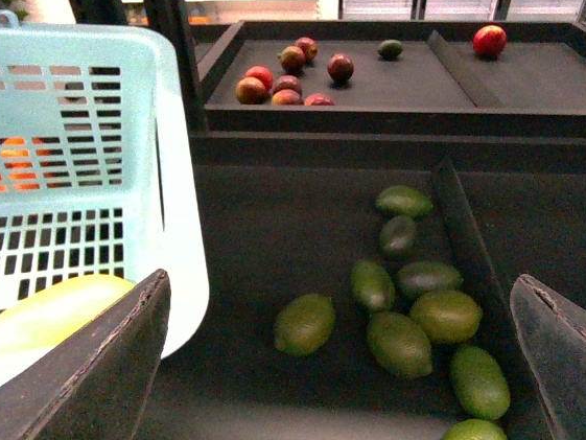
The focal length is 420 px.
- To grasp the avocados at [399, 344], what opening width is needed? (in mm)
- It's about 67 millimetres across.
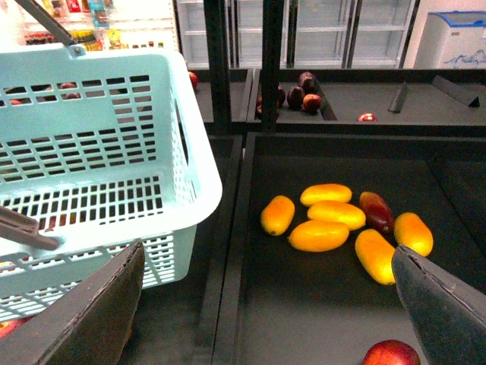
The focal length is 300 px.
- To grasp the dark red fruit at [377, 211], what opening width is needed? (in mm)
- It's about 52 millimetres across.
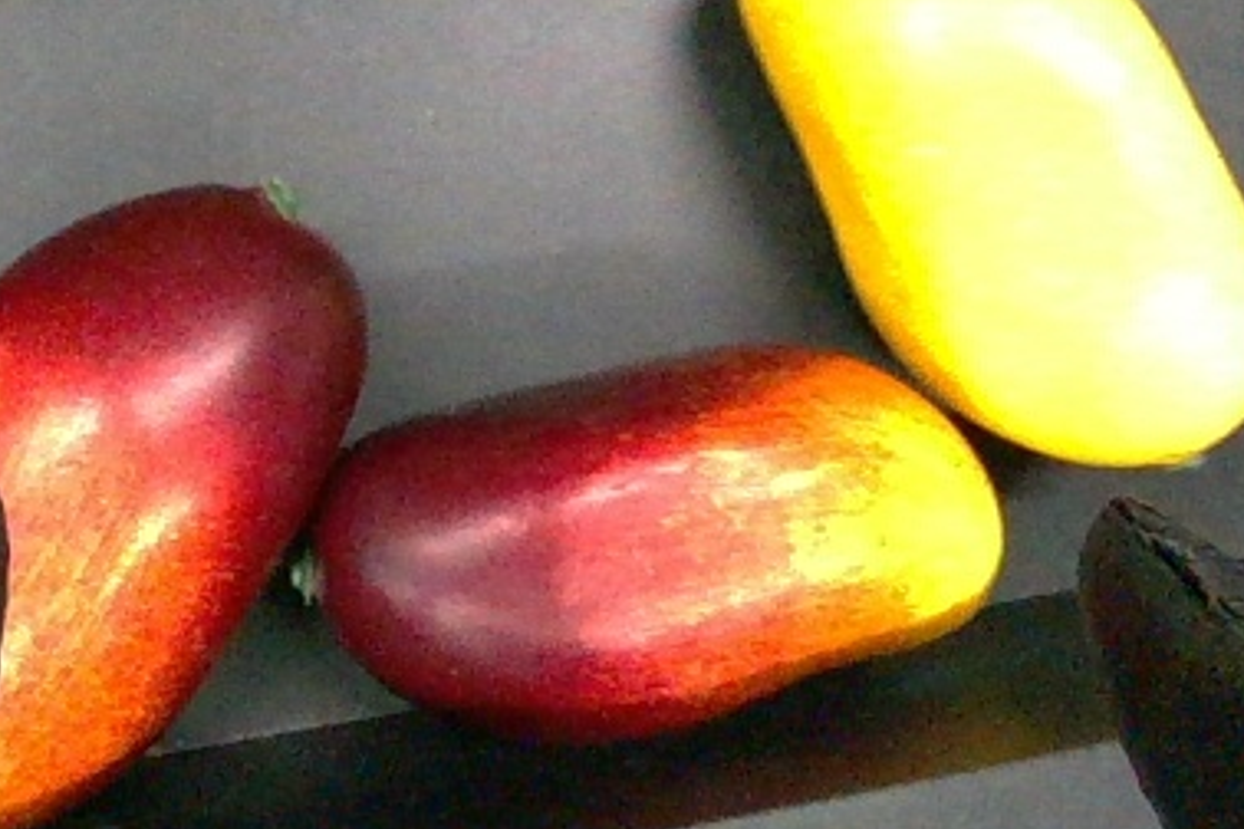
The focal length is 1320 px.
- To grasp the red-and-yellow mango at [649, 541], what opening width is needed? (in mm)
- It's about 58 millimetres across.
